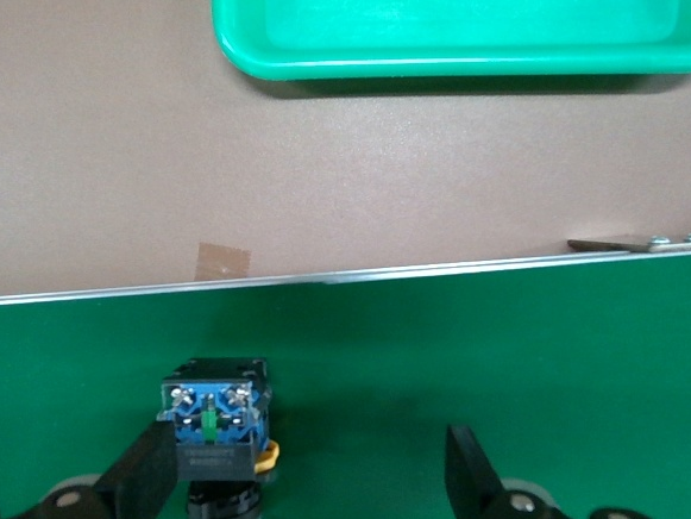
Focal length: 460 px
nearer of the button located at (214, 416) and point (95, 492) - Point (95, 492)
nearer of point (62, 226) and point (193, 404) - Point (193, 404)
viewer distance to point (688, 120) - 24.0 cm
depth of point (23, 70) - 25.2 cm
depth of point (591, 44) - 23.3 cm
depth to point (375, 254) - 25.4 cm
